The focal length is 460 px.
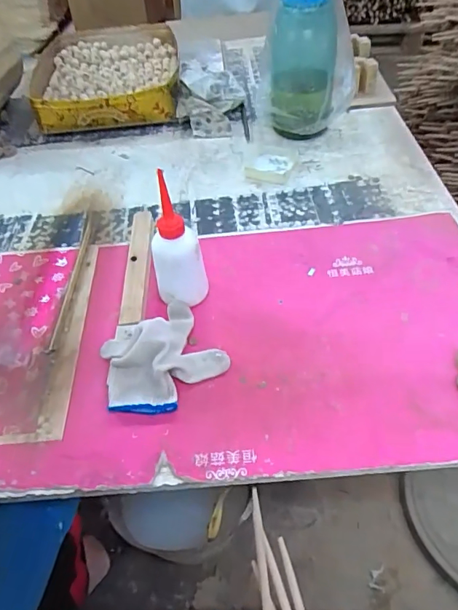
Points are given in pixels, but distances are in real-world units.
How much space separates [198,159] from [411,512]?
83.9cm

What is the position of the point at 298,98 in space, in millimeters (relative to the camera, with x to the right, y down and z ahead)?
(114, -340, 748)

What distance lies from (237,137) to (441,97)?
2.752 ft

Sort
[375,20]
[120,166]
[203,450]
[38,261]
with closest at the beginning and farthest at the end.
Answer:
1. [203,450]
2. [38,261]
3. [120,166]
4. [375,20]

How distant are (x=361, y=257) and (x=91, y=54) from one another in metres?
0.814

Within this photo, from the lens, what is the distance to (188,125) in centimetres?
86.7

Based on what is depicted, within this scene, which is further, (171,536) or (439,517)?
(439,517)

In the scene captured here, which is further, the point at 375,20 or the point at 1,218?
the point at 375,20

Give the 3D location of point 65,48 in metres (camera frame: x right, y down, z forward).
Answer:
(-0.371, -0.584, 1.029)

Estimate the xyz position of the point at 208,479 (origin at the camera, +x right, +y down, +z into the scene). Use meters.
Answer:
(-0.019, 0.164, 0.430)

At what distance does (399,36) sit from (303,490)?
224.4 centimetres

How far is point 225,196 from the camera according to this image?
0.721 metres

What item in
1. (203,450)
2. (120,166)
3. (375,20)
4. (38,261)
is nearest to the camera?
(203,450)

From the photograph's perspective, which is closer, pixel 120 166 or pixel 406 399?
pixel 406 399

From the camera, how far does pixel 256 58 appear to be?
1.072 m

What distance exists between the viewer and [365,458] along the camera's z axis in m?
0.432

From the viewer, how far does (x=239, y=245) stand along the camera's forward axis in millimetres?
643

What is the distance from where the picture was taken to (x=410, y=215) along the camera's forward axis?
0.653 meters

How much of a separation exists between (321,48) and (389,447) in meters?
0.656

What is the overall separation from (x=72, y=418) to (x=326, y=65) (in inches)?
28.43

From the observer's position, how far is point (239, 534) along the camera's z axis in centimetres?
99.4

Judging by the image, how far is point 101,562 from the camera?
94.3 cm

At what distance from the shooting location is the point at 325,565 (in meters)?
0.941
